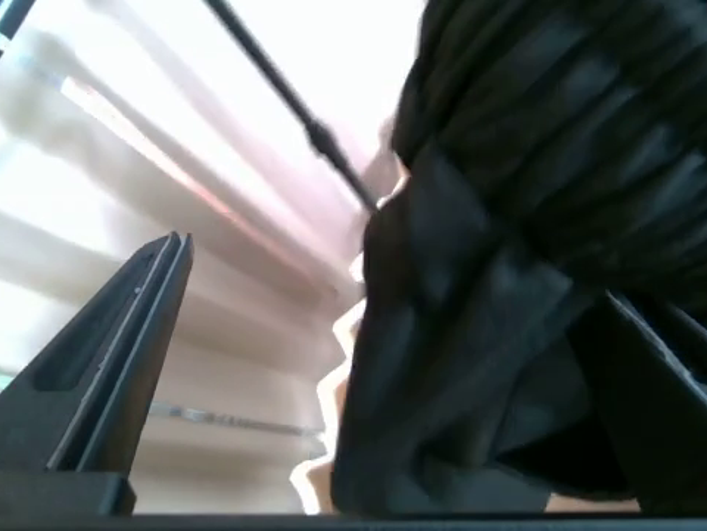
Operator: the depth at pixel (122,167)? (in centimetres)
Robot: Somewhere near 72.7 centimetres.
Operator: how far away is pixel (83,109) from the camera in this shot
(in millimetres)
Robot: The camera is 649 millimetres from pixel (83,109).
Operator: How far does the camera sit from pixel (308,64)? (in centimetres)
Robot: Estimated at 109.5 centimetres.
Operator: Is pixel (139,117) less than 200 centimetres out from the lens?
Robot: Yes.
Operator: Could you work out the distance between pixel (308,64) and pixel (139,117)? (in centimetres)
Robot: Somewhere around 49.1 centimetres.
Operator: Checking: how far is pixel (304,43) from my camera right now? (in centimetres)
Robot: Roughly 107.0 centimetres.
